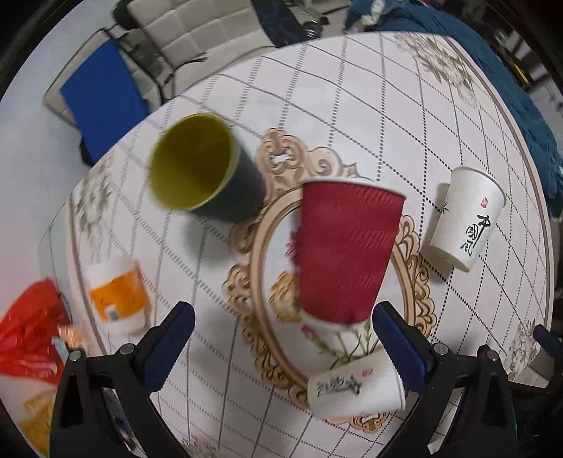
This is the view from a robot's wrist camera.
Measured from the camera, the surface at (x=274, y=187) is 222 mm away.
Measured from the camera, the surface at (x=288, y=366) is 214 mm away.
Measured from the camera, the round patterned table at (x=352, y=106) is 212 mm away.
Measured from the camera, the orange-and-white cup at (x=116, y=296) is 192 mm away.
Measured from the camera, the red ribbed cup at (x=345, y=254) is 145 mm away.
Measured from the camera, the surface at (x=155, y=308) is 240 mm away.
